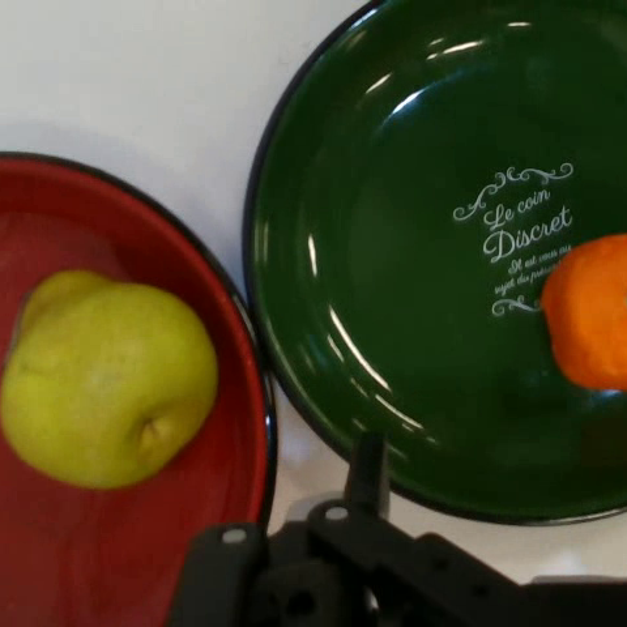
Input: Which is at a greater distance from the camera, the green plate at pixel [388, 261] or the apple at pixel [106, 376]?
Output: the green plate
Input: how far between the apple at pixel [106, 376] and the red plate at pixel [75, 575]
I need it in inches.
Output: 4.4 in
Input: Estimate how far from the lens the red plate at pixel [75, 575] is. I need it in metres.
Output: 0.341 m
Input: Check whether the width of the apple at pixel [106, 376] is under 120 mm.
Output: yes
